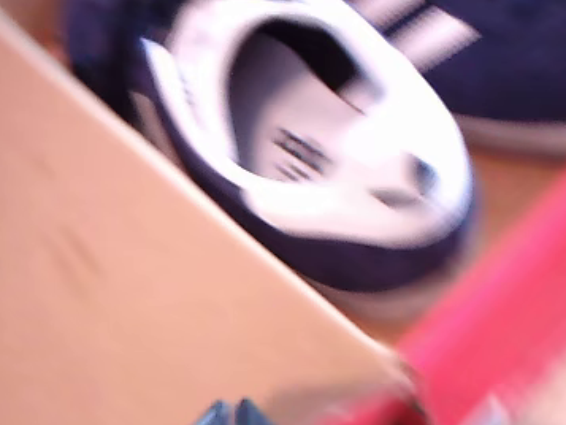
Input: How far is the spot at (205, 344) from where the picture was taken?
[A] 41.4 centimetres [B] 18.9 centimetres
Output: [B] 18.9 centimetres
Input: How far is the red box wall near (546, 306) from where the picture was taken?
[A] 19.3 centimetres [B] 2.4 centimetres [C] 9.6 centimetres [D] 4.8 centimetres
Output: [A] 19.3 centimetres
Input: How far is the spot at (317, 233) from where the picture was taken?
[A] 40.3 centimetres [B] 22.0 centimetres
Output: [B] 22.0 centimetres
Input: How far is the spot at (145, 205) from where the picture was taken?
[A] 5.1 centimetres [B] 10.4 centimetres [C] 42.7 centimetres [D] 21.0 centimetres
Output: [D] 21.0 centimetres
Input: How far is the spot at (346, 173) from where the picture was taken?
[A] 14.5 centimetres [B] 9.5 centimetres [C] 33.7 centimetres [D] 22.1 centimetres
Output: [D] 22.1 centimetres
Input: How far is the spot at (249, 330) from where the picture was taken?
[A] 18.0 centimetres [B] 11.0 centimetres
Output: [A] 18.0 centimetres
